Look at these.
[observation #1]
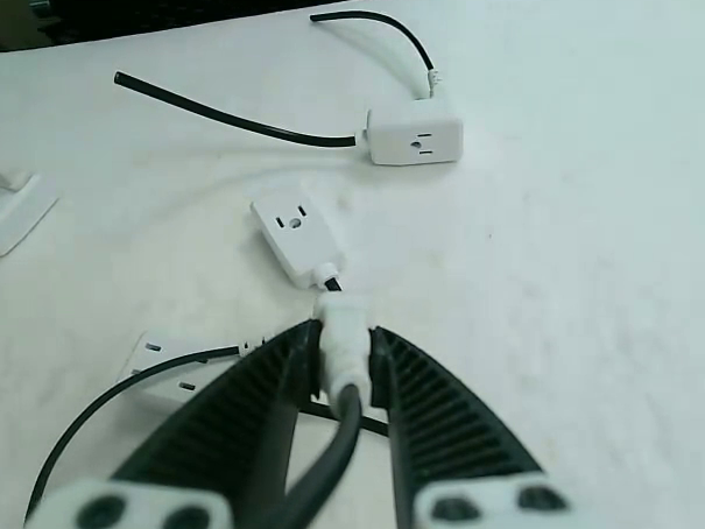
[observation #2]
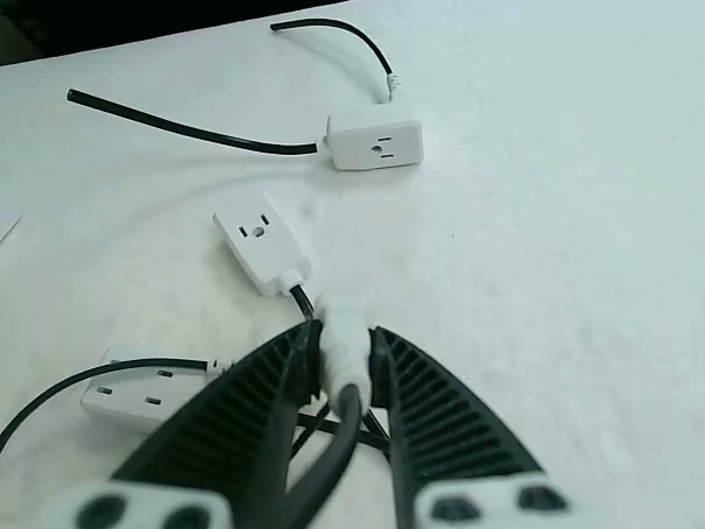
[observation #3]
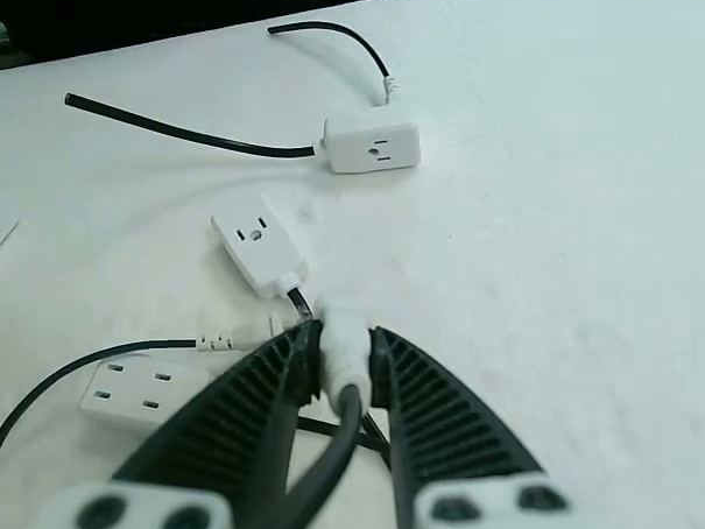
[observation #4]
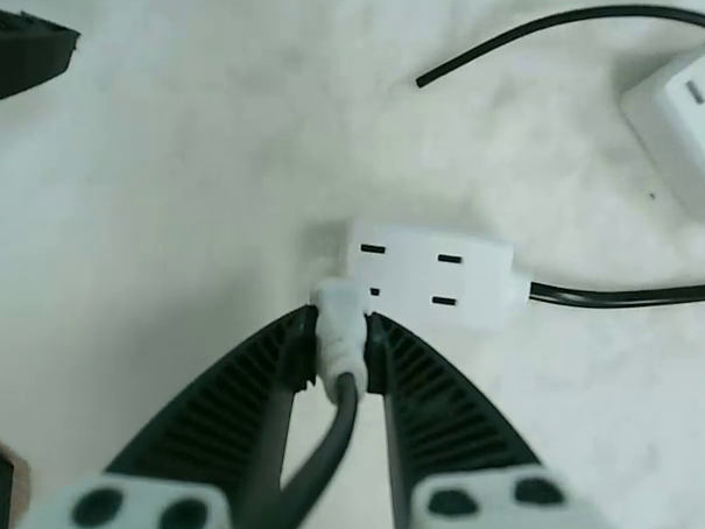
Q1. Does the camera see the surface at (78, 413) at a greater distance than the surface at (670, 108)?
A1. Yep

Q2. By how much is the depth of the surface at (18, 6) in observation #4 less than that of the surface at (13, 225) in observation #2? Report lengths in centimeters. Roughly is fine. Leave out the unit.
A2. 13

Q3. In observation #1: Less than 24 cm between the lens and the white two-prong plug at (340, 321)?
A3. Yep

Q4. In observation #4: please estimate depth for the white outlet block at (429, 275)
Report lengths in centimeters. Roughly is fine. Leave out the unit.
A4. 16

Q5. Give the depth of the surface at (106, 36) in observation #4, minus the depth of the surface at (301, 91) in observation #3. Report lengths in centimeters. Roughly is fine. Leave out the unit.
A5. -17

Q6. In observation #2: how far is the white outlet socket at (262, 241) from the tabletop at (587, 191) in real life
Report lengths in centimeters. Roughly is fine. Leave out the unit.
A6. 17

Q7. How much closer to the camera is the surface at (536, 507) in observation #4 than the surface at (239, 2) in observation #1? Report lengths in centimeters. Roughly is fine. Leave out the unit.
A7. 36

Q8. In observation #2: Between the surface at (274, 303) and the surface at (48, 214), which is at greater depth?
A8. surface at (48, 214)

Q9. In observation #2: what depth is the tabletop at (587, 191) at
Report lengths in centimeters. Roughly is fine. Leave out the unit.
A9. 27

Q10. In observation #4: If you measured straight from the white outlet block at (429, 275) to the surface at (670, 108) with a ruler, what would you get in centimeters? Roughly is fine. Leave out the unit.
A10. 8

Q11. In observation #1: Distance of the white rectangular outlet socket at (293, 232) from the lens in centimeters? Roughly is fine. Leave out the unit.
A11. 25

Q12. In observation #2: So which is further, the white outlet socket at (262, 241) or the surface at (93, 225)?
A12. surface at (93, 225)

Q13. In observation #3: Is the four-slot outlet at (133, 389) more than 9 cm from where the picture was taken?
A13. Yep

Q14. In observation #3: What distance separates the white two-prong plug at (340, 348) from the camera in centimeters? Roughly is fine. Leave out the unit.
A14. 13

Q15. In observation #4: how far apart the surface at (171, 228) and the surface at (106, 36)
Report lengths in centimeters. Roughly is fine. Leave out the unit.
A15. 6

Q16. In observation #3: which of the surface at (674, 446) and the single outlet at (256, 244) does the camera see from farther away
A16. single outlet at (256, 244)

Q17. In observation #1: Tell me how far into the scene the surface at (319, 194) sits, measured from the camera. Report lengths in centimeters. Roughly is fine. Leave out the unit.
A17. 29

